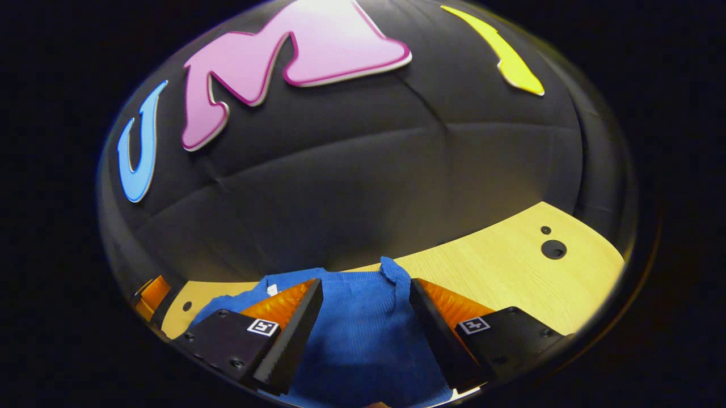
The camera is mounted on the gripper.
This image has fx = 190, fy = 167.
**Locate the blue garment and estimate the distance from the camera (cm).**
<363, 334>, 17.5 cm

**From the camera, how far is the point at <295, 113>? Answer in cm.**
~17.9 cm

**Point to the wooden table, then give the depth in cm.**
<510, 266>, 20.0 cm

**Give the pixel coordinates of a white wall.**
I can't see the white wall here.

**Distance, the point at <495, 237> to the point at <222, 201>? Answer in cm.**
~48.2 cm

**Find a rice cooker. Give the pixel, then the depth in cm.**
I can't answer that: there isn't a rice cooker in the photo.

